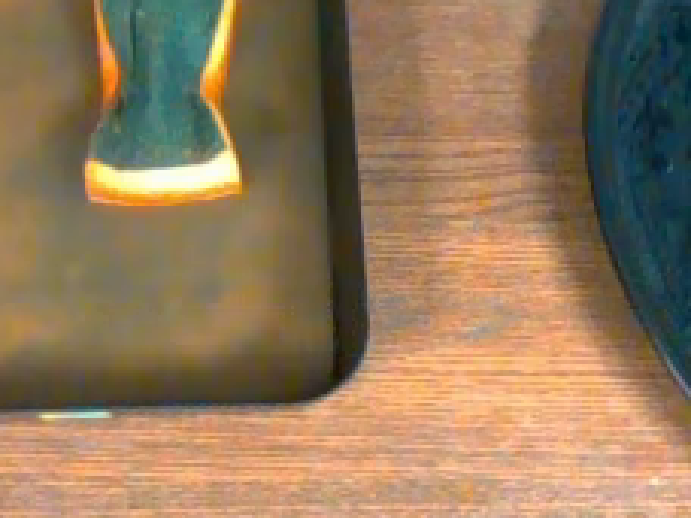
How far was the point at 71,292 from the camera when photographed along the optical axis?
356mm

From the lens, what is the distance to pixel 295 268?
0.367m

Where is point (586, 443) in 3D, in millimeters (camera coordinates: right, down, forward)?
(87, 67, 353)

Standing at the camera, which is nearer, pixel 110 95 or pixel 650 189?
pixel 110 95

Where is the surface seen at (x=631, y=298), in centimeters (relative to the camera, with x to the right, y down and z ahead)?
(10.4, 1.4, 35.5)

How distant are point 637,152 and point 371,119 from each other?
109 mm

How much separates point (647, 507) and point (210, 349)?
16.5cm

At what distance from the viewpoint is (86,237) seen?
364 mm

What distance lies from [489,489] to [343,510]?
0.052 metres

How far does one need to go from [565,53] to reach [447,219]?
9.5 cm

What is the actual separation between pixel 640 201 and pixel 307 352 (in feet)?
0.479

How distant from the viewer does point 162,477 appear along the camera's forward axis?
33.6cm

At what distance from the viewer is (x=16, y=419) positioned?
33.4 cm

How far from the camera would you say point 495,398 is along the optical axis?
357 millimetres

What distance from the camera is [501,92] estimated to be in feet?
1.327

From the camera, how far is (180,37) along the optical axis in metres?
0.362

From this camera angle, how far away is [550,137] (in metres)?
0.398

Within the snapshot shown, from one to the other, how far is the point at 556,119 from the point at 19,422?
236 mm

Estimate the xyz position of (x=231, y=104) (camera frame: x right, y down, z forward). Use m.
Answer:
(-0.044, -0.061, 0.389)
